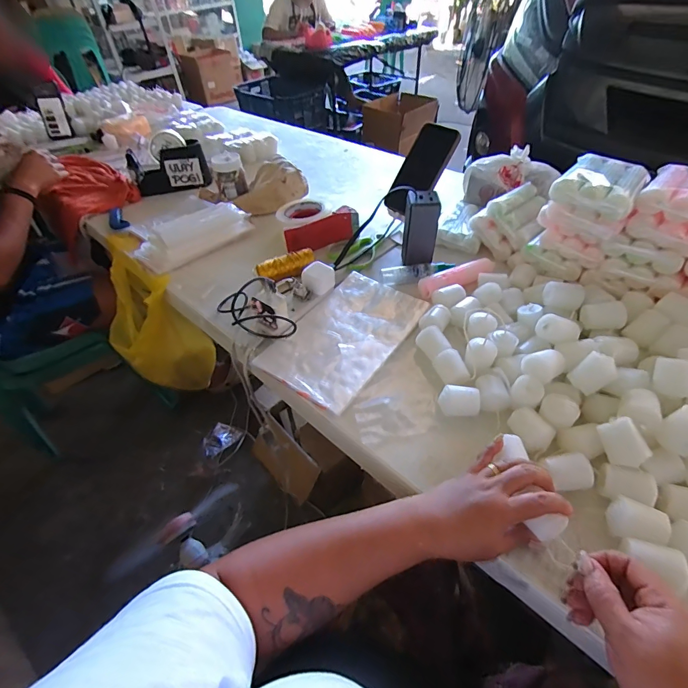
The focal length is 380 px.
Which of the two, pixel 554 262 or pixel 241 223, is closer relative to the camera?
pixel 554 262

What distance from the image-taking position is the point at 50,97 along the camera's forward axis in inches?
55.74

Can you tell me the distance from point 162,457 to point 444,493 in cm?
123.8

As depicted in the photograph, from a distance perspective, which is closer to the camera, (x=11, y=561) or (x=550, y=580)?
(x=550, y=580)

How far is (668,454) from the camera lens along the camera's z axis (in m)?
0.397

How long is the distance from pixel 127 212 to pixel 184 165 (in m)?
0.194

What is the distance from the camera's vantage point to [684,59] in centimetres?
86.2

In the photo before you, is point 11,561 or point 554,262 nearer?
point 554,262

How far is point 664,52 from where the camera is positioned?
0.891 m

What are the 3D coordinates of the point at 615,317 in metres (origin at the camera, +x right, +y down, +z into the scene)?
(0.372, -0.036, 0.518)

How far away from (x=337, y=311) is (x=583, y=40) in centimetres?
106.8

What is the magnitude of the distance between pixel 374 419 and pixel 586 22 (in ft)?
4.088

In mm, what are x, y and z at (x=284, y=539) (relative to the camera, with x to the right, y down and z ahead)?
(-58, 189, 368)

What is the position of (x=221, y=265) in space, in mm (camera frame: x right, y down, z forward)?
(-244, -156, 755)

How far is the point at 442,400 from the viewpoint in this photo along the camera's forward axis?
474 millimetres

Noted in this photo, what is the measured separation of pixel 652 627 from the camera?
0.260 m

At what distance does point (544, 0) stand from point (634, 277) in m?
1.197

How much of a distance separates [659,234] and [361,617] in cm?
63.5

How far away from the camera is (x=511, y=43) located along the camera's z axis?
1348 mm

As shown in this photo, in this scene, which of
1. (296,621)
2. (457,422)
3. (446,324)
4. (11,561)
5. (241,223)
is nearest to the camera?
(296,621)

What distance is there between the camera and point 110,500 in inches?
49.00

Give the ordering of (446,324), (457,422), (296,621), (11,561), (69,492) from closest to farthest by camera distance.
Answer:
(296,621) → (457,422) → (446,324) → (11,561) → (69,492)

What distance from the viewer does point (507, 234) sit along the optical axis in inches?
27.21
